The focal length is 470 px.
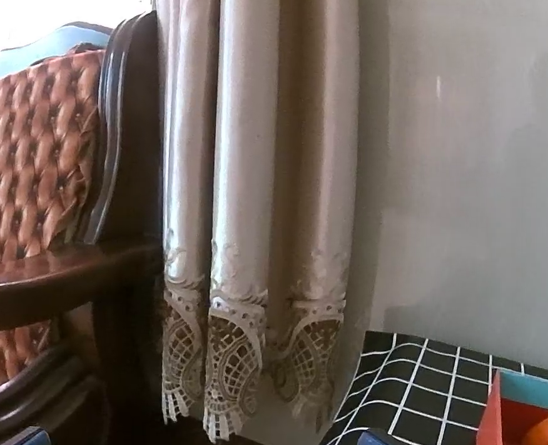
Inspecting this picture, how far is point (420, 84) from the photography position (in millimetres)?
526

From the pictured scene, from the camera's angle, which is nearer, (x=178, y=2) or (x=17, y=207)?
(x=178, y=2)

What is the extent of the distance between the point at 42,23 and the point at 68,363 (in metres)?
0.732

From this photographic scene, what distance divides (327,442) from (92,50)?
1.858 ft

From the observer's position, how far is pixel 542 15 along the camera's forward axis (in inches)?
17.69

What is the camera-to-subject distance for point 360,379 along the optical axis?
45.0 centimetres

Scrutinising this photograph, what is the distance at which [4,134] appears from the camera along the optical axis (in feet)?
2.108

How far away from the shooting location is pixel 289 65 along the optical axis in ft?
1.702

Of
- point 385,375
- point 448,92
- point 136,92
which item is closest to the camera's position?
point 385,375

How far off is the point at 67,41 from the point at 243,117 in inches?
16.19

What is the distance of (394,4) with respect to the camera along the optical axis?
1.732 ft

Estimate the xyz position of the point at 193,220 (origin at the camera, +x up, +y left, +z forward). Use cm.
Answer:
(0.3, 8.2, 47.7)

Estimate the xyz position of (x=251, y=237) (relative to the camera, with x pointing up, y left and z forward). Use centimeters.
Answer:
(-1.5, 2.3, 47.2)

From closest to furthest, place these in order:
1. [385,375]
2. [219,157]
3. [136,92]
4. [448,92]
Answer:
1. [385,375]
2. [219,157]
3. [448,92]
4. [136,92]

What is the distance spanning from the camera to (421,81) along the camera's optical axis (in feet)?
1.723

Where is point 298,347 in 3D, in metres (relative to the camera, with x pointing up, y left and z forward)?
(-0.147, -0.031, 0.540)

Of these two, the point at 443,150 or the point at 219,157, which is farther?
the point at 443,150

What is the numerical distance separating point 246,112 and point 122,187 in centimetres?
20.3

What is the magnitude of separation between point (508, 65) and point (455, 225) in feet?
0.669

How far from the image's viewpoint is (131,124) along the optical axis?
0.561 m

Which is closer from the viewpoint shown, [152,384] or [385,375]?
[385,375]

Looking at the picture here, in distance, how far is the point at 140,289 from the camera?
545 mm
